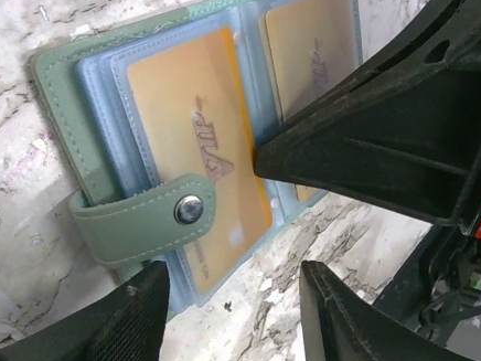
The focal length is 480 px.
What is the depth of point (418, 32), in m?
0.170
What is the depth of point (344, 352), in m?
0.081
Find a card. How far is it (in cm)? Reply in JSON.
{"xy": [185, 83], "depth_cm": 16.2}
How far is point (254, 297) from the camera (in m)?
0.225
